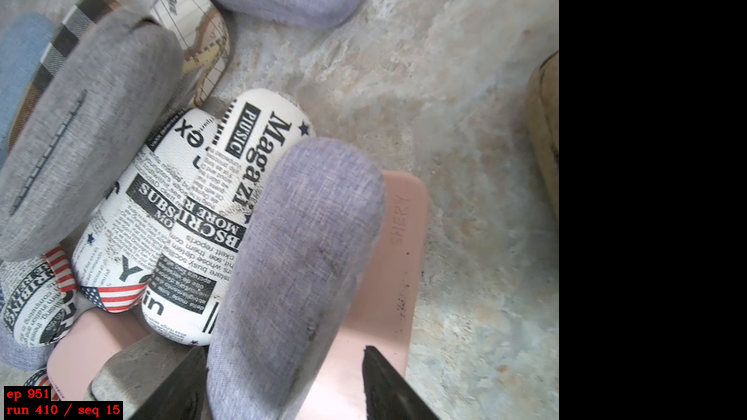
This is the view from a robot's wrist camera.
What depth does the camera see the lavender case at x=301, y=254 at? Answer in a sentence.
Seen from the camera, the lavender case at x=301, y=254 lies at a depth of 9.7 cm.

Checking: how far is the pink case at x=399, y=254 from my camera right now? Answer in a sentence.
The distance between the lens and the pink case at x=399, y=254 is 12.0 cm.

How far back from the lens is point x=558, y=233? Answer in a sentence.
Point x=558, y=233 is at a depth of 13.6 cm.

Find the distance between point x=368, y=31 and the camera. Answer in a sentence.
In camera coordinates, point x=368, y=31 has a depth of 17.6 cm.

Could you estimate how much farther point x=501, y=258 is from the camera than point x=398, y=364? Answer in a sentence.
Seen from the camera, point x=501, y=258 lies further off than point x=398, y=364 by about 2.7 cm.

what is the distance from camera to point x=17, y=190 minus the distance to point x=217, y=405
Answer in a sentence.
The additional distance from the camera to point x=17, y=190, beyond point x=217, y=405, is 2.2 cm.

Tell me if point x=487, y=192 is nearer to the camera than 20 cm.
yes

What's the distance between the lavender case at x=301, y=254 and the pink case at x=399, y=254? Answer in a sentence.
Going straight from the lavender case at x=301, y=254 to the pink case at x=399, y=254 covers 5.8 cm.

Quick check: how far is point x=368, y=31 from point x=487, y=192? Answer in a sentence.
The Euclidean distance from point x=368, y=31 to point x=487, y=192 measures 13.1 cm.

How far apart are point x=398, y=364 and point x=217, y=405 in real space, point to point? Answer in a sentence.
From point x=398, y=364 to point x=217, y=405 it is 9.1 cm.

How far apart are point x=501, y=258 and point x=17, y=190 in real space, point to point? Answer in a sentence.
As the crow flies, point x=501, y=258 to point x=17, y=190 is 28.2 cm.

